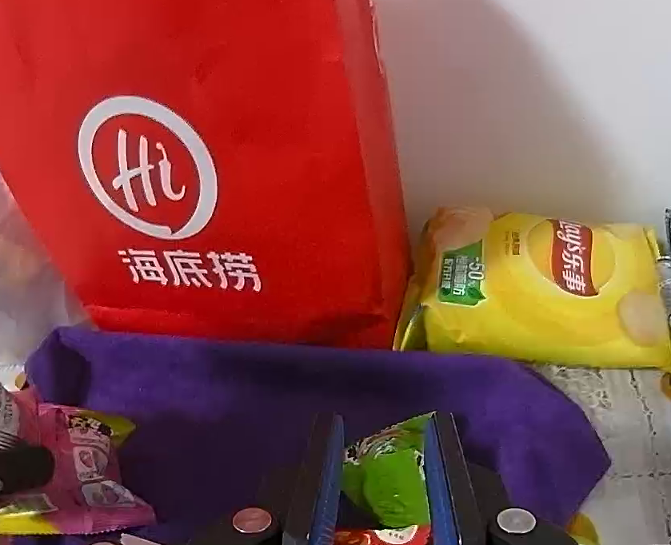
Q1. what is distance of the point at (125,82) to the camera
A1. 0.192 metres

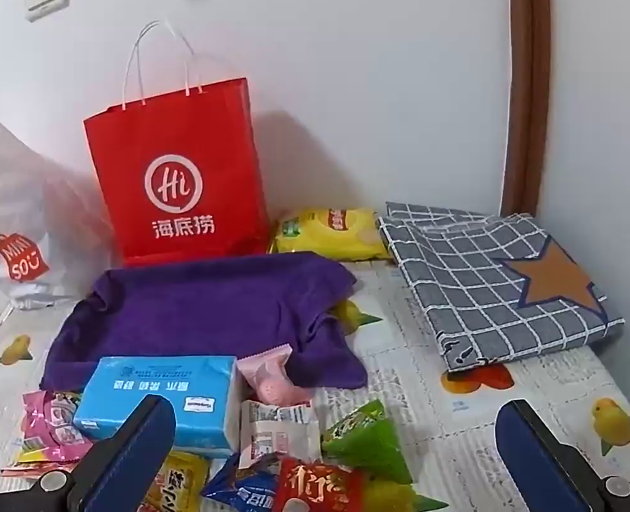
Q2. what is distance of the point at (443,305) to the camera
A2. 0.423 metres

